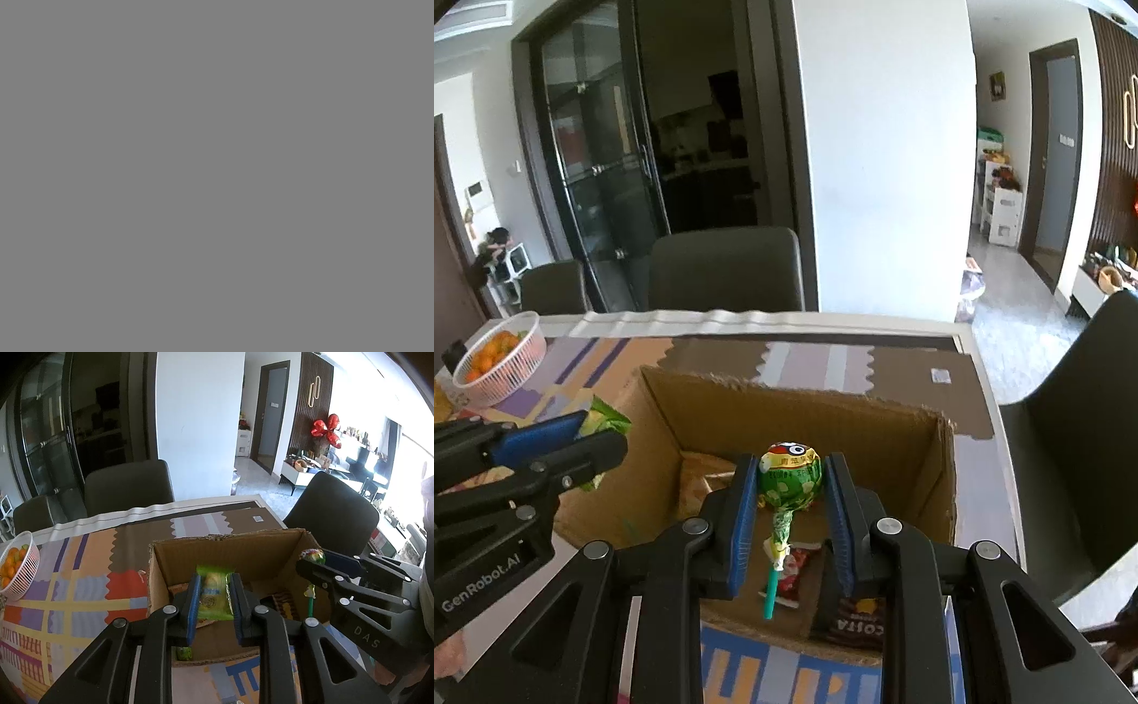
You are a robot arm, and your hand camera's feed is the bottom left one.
> What's the camera's distance to point (316, 579)?
109 millimeters
> Need depth of the bench at (81, 589) from the camera.
273 millimeters
> How far away does the open cardboard box at (225, 546) sit from the point where this was shot?
221 millimeters
> how far apart point (201, 664) and the bench at (81, 589)
333 millimeters
> distance from camera to the green snack packet at (214, 595)?
110 millimeters
> How far would I have to move to get from point (179, 548) to the open cardboard box at (225, 546) in a straight line?
61 millimeters
